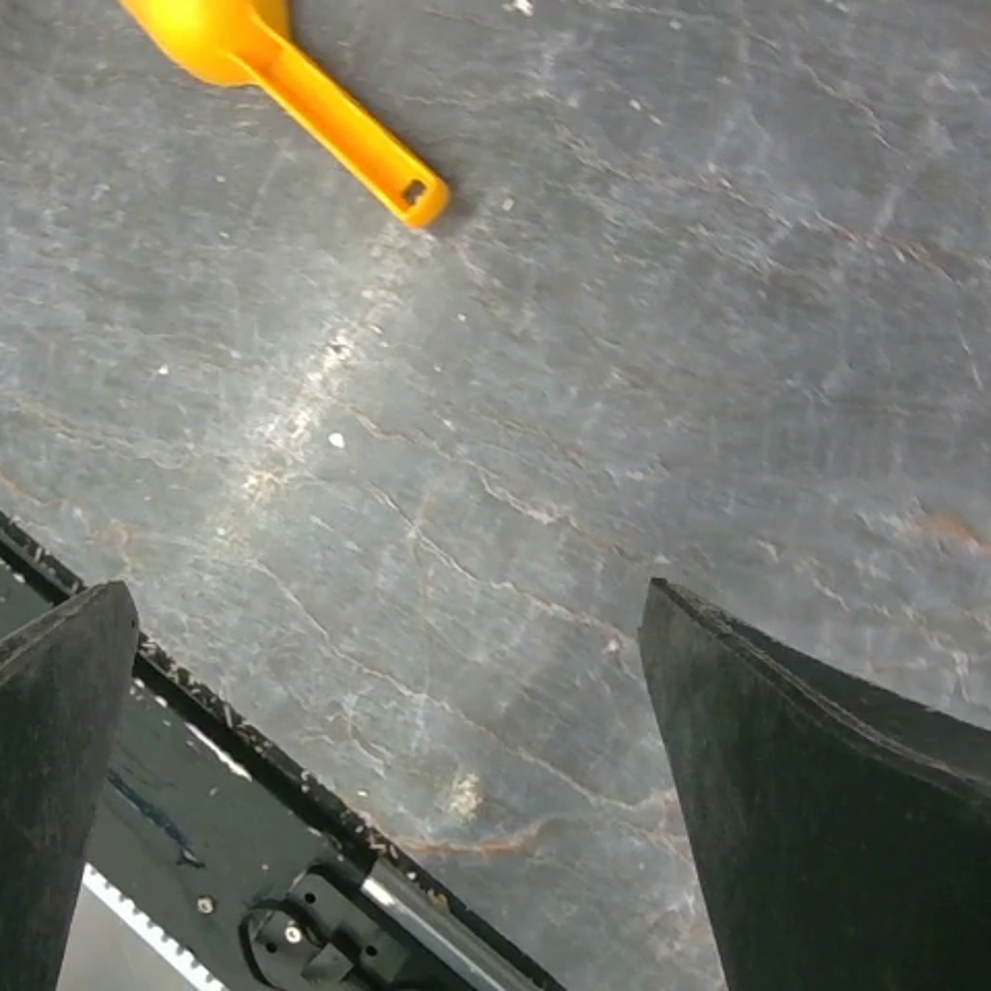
If the centre marker had to be moved to sit on the handle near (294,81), should the marker go left or right? Answer: left
Should a planner that only sees the left half of the picture be able to grasp the handle? Answer: yes
